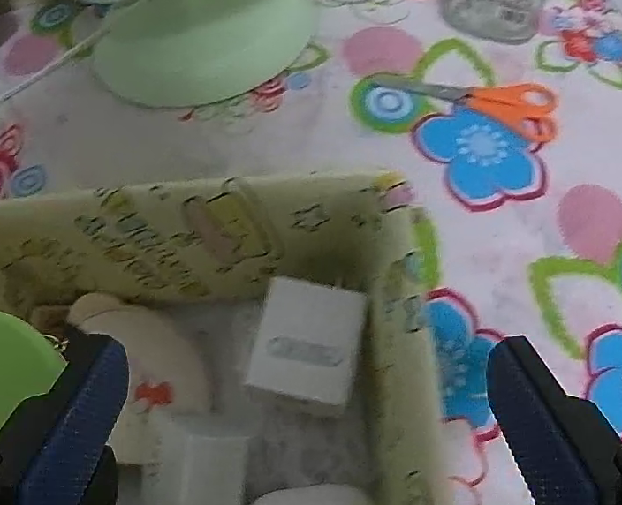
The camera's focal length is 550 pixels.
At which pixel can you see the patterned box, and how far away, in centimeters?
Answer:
(403,300), 17.1 cm
